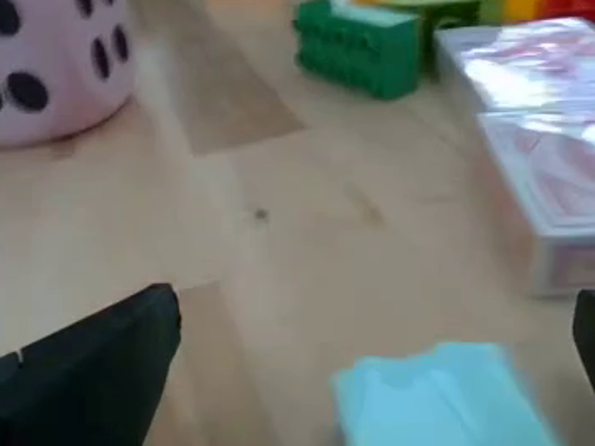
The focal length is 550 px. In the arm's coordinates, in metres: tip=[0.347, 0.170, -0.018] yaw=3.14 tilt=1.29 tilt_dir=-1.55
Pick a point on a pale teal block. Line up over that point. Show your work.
Pale teal block: at (448, 425)
Going straight down, the gripper lands at: (383, 391)
Offset right in the picture ~ 0.010 m
Offset up in the picture ~ -0.022 m
Picture right, in the arm's axes = (cos(yaw), sin(yaw)) = (cos(3.14), sin(3.14)) = (-1.000, 0.002)
Picture up, in the arm's axes = (-sin(yaw), cos(yaw)) = (-0.002, -1.000)
Move = offset right * picture right + offset up * picture up = 0.010 * (-1.000, 0.002) + (-0.022) * (-0.002, -1.000) = (-0.010, 0.022) m
New position = tip + move = (0.347, 0.170) + (-0.010, 0.022) = (0.337, 0.192) m
Length of the move = sqrt((-0.010)**2 + 0.022**2) = 0.024 m
Lined up before moving (within 0.02 m)? 0.024 >= 0.02, so no
